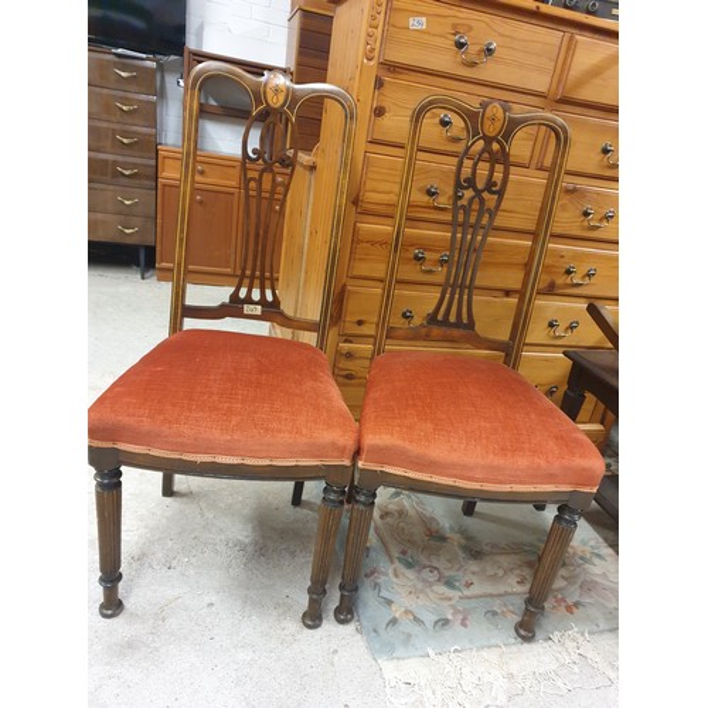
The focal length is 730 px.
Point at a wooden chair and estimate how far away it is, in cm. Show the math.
Pixel: (224, 367)
Opposite edges: (118, 613), (288, 78)
Apparent size = √((288 − 118)² + (613 − 78)²) = 561 px
True size ≈ 93.8 cm
Distance from the camera = focal length × true size / apparent size = 730 × 93.8 / 561 = 122.1 cm
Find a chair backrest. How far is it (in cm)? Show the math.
Pixel: (261, 191)
Opposite edges: (252, 319), (269, 72)
Apparent size = √((269 − 252)² + (319 − 72)²) = 248 px
True size ≈ 49.5 cm
Distance from the camera = focal length × true size / apparent size = 730 × 49.5 / 248 = 145.7 cm
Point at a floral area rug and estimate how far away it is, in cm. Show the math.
Pixel: (473, 577)
Opposite edges: (363, 577), (618, 574)
Apparent size = √((618 − 363)² + (577 − 574)²) = 255 px
True size ≈ 53.5 cm
Distance from the camera = focal length × true size / apparent size = 730 × 53.5 / 255 = 153.2 cm
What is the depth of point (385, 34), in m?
1.488
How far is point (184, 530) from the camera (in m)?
1.521
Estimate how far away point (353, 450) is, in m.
1.193
